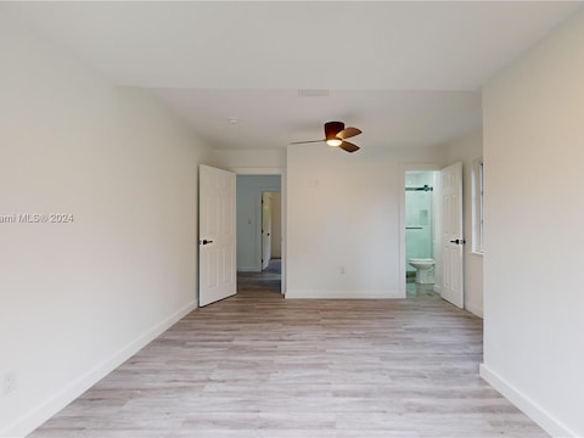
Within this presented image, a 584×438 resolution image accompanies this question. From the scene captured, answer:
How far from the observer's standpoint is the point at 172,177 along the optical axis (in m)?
3.92

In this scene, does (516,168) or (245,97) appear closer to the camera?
(516,168)

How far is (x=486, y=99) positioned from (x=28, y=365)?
3393 millimetres

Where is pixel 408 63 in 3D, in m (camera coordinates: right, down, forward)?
(0.77, -1.03, 2.27)

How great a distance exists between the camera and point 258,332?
3.65 metres

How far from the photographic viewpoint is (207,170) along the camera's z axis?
4.84m

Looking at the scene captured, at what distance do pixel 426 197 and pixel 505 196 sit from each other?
540cm

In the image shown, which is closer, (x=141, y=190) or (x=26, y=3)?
(x=26, y=3)

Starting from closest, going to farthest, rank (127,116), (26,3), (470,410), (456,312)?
(26,3) → (470,410) → (127,116) → (456,312)

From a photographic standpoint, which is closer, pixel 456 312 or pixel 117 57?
pixel 117 57

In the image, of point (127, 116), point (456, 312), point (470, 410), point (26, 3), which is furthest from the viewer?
point (456, 312)

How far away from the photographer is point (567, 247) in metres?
1.73

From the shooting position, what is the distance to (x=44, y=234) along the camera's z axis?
2.09 m

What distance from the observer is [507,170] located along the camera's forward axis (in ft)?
7.34

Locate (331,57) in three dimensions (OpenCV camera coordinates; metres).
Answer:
(0.26, -1.03, 2.21)

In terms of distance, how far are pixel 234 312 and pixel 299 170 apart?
7.38ft

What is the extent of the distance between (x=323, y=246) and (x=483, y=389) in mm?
3188

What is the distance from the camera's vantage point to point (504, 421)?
199 cm

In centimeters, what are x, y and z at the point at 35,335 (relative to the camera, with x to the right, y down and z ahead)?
(-144, 66, 202)

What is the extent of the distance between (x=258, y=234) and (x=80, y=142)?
605cm

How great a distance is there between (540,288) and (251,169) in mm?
4314

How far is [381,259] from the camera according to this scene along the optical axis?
5269 mm

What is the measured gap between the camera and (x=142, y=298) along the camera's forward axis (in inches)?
129
